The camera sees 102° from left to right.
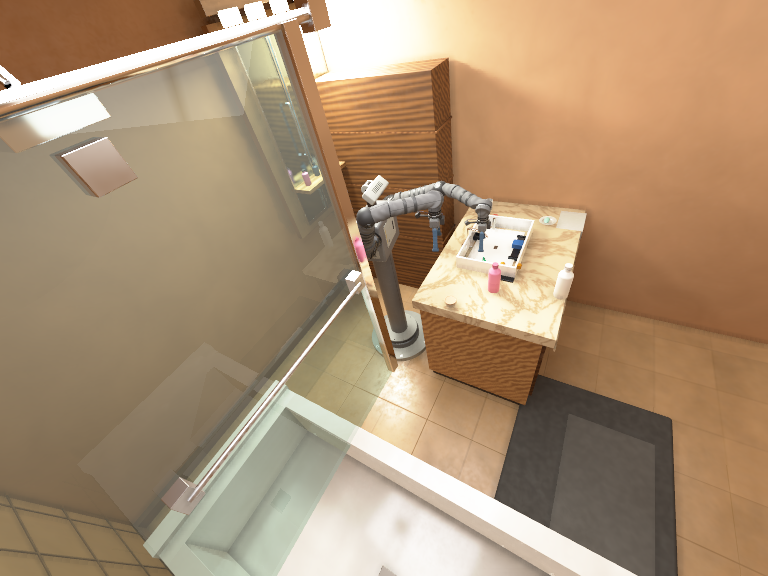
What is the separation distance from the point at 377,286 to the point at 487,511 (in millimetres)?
2281

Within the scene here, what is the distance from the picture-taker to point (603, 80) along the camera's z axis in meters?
1.683

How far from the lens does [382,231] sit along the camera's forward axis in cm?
188.8

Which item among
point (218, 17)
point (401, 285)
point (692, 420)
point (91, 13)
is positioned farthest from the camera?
point (401, 285)

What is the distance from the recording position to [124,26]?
4.869ft

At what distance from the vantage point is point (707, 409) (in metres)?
1.994

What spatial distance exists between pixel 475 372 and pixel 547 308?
74.1 centimetres

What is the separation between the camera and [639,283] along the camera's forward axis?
2.357m

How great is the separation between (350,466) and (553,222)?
213.3cm

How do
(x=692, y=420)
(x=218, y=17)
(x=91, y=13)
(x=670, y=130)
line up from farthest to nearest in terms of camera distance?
(x=692, y=420)
(x=218, y=17)
(x=670, y=130)
(x=91, y=13)

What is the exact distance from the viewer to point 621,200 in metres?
2.035

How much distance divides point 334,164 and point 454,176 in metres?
1.649

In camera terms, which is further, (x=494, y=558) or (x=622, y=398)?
(x=622, y=398)

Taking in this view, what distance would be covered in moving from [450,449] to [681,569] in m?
1.205

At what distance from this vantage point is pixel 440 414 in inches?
90.03

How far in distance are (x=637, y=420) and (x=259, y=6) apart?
3422 millimetres

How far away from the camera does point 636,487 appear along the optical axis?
1747 millimetres

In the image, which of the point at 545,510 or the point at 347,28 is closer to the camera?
the point at 545,510

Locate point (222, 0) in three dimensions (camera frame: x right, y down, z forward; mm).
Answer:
(-864, -1539, 1664)

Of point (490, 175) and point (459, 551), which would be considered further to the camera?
point (490, 175)

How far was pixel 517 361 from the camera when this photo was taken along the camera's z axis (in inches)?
72.99

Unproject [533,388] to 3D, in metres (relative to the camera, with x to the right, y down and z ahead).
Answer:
(1.004, 0.675, 2.087)

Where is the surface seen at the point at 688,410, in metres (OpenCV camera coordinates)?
(1.968, 0.792, 2.010)
